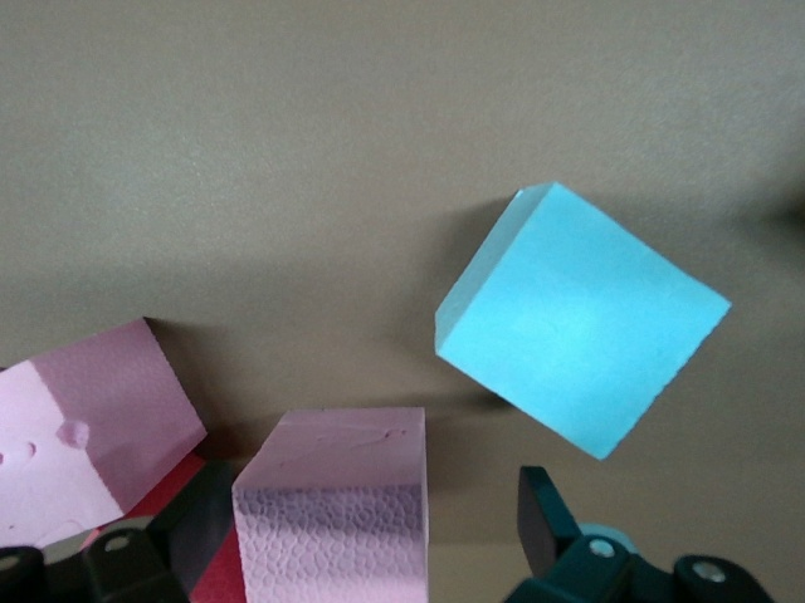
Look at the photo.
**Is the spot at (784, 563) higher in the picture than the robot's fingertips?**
no

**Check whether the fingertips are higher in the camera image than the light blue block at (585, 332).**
no

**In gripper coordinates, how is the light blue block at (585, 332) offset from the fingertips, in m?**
right by 0.061 / up by 0.057 / back by 0.021

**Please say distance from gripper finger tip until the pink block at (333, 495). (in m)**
0.019

